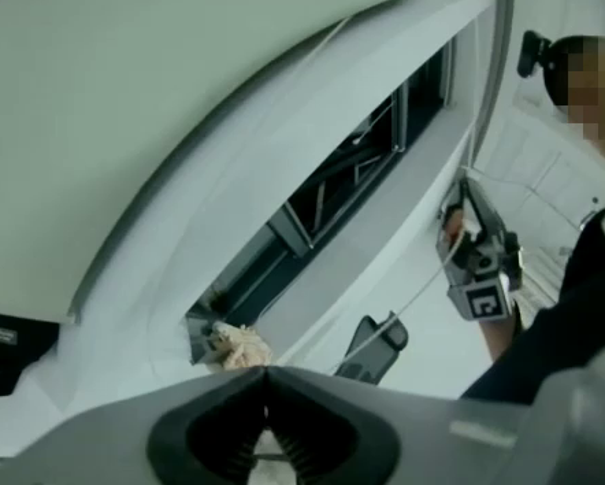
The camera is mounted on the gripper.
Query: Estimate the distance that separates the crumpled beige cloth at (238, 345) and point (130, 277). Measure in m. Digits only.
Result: 0.627
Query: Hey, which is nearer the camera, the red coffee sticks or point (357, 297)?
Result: Red coffee sticks not visible.
